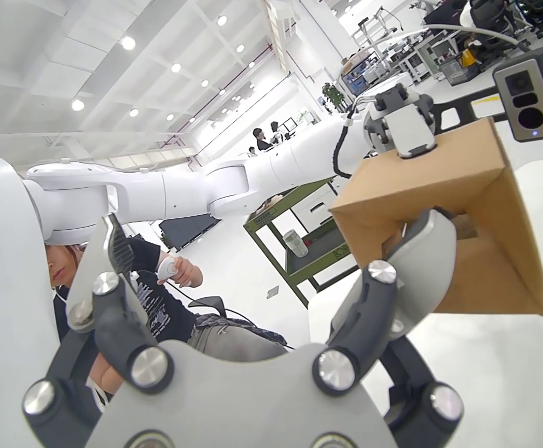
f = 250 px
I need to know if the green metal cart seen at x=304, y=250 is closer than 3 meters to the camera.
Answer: Yes.
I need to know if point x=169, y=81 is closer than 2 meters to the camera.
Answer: No.
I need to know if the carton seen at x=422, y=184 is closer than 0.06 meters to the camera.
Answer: No.
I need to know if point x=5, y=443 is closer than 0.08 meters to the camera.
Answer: No.
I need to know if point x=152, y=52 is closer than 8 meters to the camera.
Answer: Yes.
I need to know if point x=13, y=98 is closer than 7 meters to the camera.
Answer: Yes.
